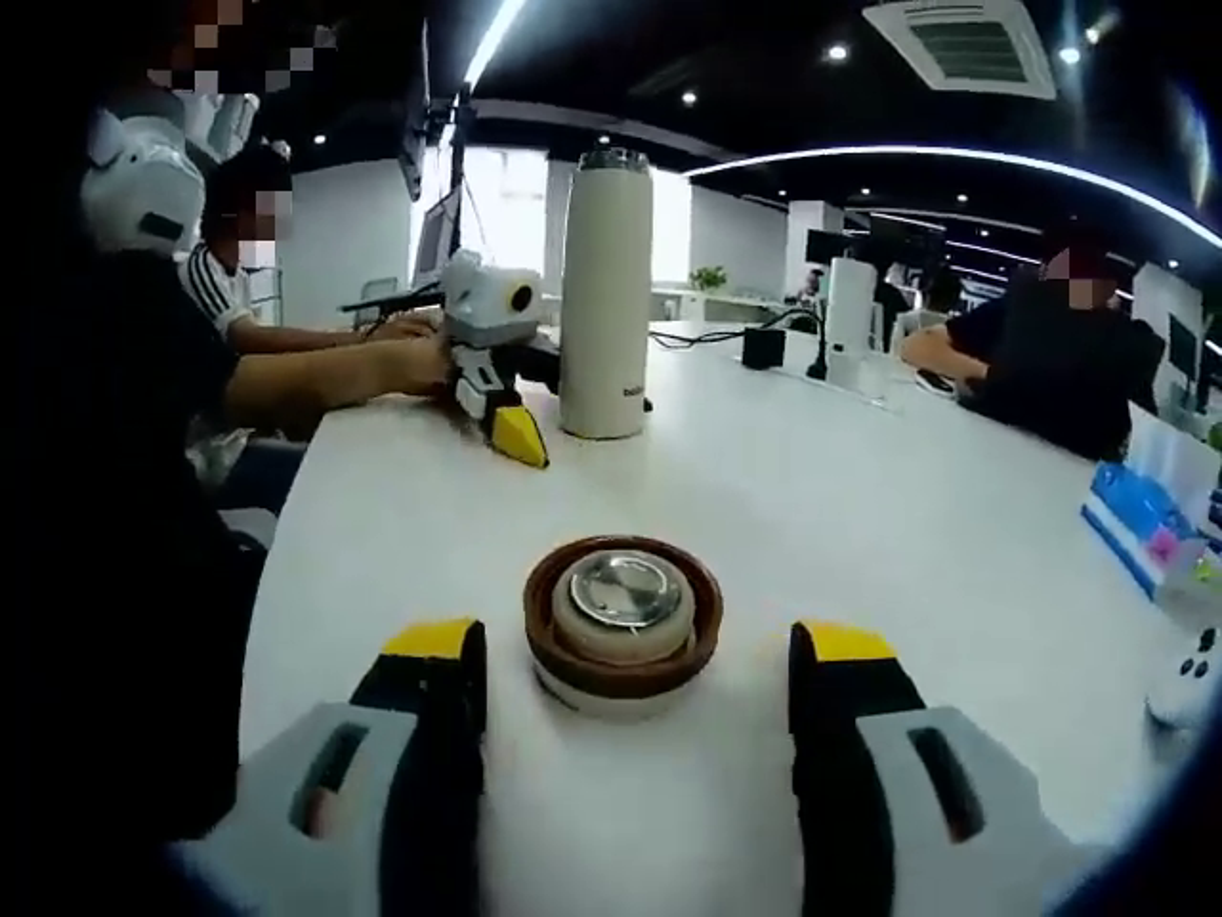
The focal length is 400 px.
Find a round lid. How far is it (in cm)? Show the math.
Pixel: (617, 587)
Endpoints: (569, 589), (680, 589)
Size in pixels = 680 - 569 = 111 px
Actual size ≈ 3.1 cm
Depth = focal length · actual size / size in pixels = 400 · 3.1 / 111 = 11.2 cm
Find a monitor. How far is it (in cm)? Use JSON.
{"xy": [443, 214], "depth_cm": 78.7}
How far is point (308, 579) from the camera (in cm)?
13.1
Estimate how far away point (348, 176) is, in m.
2.727
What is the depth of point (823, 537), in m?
0.190
